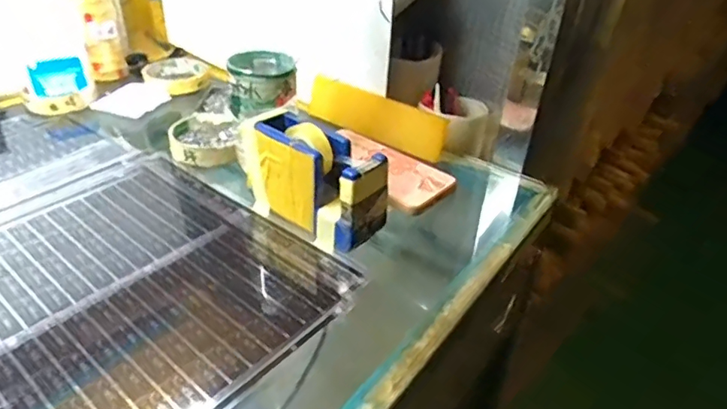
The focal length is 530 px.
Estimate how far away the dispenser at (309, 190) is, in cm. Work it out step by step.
Edge pixels: (248, 153), (386, 219)
Real size: about 13.3 cm
Size in the image = sqrt((386 - 248)^2 + (219 - 153)^2) = 153 px
Distance from the camera = focal length * real size / size in the image = 530 * 13.3 / 153 = 46.1 cm
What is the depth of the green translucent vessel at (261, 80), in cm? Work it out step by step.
Edge pixels: (226, 69), (296, 69)
Real size: about 6.8 cm
Size in the image = 296 - 226 = 70 px
Distance from the camera = focal length * real size / size in the image = 530 * 6.8 / 70 = 51.5 cm
